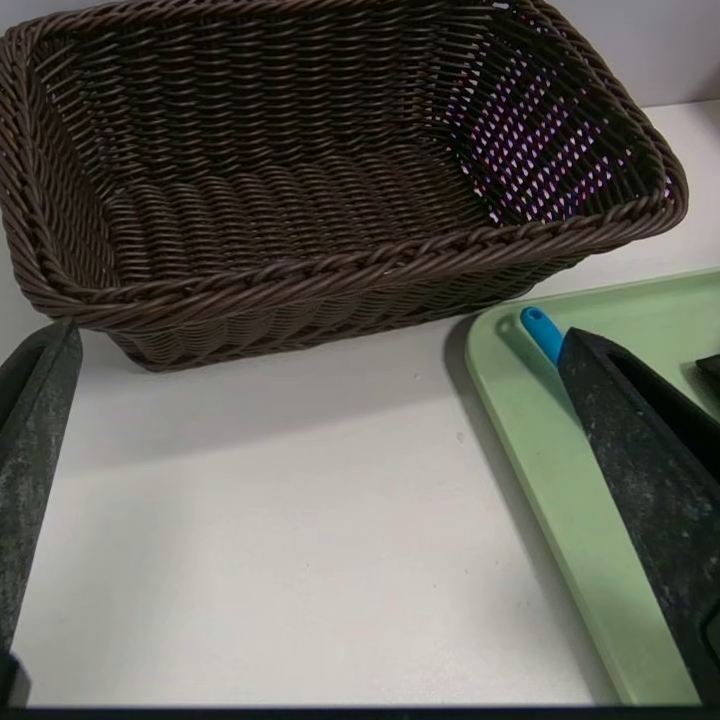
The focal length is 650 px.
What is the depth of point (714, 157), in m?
0.456
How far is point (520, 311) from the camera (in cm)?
34.3
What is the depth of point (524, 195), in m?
0.369
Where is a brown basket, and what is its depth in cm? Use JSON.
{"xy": [331, 270], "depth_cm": 25.1}
